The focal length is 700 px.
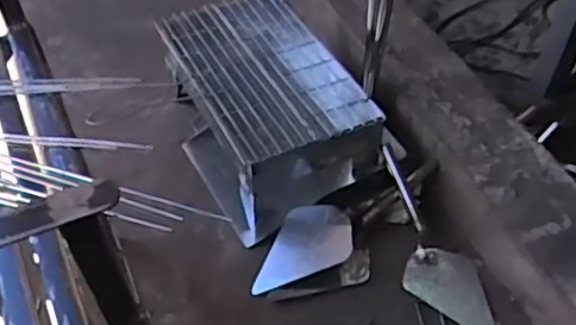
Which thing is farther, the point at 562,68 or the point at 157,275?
the point at 562,68

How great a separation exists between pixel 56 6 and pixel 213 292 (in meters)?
0.793

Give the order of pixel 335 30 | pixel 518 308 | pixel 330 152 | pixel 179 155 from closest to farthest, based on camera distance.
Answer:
1. pixel 518 308
2. pixel 330 152
3. pixel 179 155
4. pixel 335 30

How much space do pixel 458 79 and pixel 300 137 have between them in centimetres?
35.8

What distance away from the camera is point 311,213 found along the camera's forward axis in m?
1.078

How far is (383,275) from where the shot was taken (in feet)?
3.410

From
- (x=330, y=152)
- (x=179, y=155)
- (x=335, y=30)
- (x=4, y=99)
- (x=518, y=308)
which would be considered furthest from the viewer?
(x=335, y=30)

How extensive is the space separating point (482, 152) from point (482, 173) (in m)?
0.036

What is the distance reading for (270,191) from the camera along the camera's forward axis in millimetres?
1111

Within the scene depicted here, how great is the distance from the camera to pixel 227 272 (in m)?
1.046

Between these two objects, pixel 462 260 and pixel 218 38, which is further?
pixel 218 38

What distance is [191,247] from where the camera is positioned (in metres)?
1.069

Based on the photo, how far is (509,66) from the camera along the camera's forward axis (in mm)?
1849

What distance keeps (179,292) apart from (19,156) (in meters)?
0.429

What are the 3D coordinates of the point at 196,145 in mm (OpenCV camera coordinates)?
(-161, -30, 1228)

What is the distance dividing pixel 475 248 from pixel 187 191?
18.84 inches

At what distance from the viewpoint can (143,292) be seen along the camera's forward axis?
1.008 m

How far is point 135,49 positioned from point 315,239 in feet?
1.945

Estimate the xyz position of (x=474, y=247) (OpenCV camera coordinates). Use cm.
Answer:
(28.3, 12.9, 107.6)

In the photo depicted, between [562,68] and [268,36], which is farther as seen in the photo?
[562,68]

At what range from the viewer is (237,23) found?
121.6 cm

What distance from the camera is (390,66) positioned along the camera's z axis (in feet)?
3.953

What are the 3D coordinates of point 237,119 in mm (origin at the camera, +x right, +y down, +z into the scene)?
(-74, -63, 1022)
